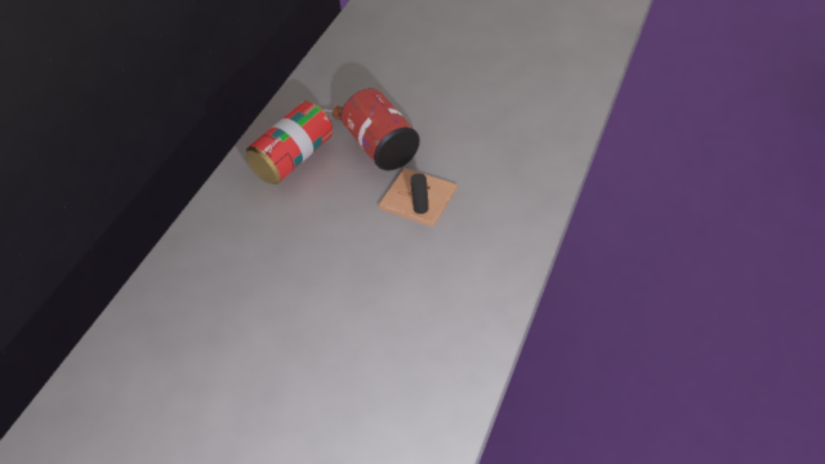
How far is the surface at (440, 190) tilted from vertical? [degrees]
90°

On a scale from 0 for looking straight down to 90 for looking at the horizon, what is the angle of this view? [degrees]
40°

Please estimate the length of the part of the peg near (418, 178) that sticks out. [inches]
2.3 in

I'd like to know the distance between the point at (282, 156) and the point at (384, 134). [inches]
5.7 in

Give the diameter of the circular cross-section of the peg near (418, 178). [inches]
0.8 in

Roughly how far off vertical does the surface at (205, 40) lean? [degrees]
0°

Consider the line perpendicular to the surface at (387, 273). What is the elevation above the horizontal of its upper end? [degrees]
90°

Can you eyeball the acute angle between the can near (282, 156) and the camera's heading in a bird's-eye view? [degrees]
42°

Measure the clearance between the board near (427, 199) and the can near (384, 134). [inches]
0.3 in

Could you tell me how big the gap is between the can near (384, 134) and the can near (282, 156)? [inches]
0.6 in

